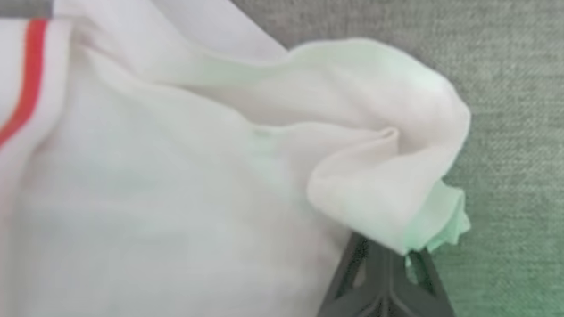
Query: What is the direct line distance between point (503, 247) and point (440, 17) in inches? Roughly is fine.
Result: ~2 inches
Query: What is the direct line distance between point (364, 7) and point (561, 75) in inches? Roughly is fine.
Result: ~2 inches
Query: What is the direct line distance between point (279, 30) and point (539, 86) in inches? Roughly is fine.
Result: ~2 inches
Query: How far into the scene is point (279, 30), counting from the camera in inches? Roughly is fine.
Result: ~4 inches
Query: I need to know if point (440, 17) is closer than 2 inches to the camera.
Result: no
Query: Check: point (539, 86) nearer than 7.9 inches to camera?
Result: yes
